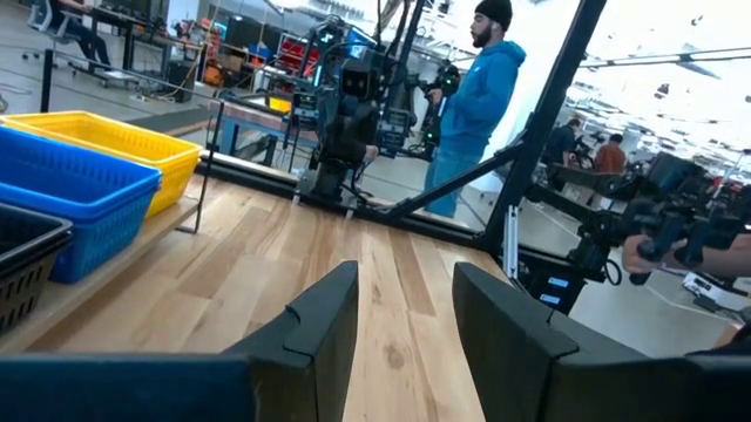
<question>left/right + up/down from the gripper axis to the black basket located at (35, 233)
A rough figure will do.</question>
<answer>23 centimeters left, then 4 centimeters down</answer>
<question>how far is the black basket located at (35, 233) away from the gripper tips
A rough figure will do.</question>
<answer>26 centimeters</answer>
